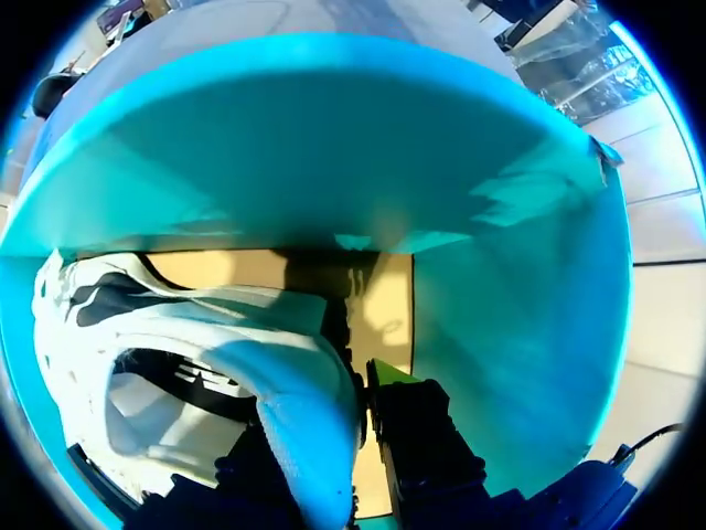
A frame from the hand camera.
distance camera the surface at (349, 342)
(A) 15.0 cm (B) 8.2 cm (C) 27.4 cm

A

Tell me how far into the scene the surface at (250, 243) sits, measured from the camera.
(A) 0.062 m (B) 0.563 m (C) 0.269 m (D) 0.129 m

D

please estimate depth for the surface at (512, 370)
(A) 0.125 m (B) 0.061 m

B

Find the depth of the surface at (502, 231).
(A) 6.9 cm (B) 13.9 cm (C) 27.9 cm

A

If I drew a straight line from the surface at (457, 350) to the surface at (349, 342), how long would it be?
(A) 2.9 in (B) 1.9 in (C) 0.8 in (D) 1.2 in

A

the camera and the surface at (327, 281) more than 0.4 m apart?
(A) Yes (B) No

B

